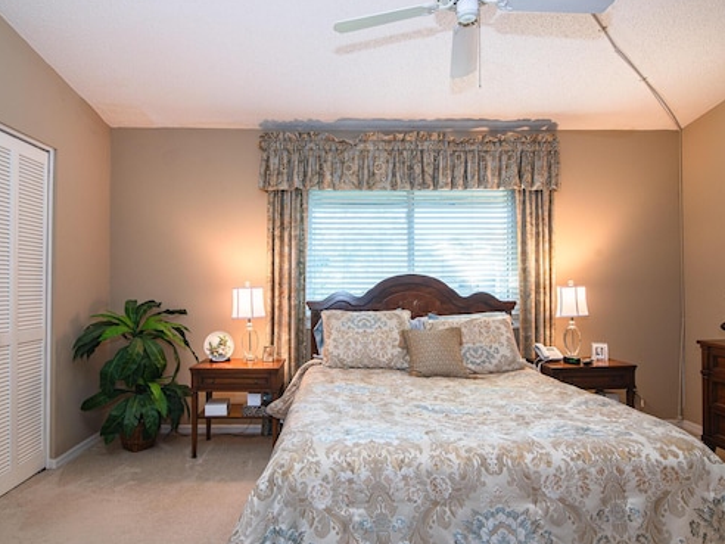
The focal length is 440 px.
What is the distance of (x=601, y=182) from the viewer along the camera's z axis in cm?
409

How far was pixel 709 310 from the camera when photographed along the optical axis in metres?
3.77

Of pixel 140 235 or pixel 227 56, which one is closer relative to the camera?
pixel 227 56

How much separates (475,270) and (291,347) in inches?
70.2

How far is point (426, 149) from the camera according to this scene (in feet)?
12.9

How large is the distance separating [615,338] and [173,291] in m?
4.00

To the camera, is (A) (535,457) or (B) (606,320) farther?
(B) (606,320)

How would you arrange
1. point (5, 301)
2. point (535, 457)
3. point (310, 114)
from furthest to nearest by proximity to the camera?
1. point (310, 114)
2. point (5, 301)
3. point (535, 457)

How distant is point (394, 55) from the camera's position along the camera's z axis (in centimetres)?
291

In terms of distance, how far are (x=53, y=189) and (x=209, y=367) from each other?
5.55ft

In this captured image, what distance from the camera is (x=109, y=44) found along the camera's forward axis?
9.04 feet

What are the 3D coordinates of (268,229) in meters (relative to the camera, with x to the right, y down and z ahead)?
(-0.83, -0.37, 3.86)

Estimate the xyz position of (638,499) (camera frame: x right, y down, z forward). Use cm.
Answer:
(98, 81, 158)

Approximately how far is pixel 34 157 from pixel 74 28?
880 mm

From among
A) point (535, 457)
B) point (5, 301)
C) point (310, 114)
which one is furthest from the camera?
point (310, 114)

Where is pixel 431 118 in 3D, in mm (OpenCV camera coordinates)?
(584, -1318, 3853)

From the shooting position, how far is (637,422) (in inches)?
74.6

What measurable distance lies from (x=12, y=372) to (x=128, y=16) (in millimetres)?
2253

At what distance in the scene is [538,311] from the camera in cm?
392

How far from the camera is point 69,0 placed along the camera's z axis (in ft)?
7.82

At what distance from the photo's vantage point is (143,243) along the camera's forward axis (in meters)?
3.86

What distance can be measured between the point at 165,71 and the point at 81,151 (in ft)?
3.35

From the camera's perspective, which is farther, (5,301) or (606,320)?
(606,320)
